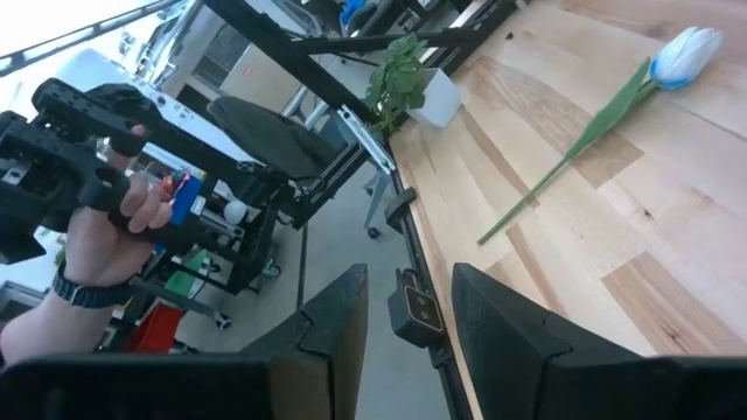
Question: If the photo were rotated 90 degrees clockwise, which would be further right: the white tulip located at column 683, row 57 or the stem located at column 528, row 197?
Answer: The white tulip

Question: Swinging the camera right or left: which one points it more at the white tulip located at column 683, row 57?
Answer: Right

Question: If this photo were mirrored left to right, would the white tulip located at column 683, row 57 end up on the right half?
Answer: No

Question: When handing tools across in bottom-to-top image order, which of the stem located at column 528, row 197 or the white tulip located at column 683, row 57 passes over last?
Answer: The white tulip

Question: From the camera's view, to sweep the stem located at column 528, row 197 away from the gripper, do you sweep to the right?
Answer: Yes

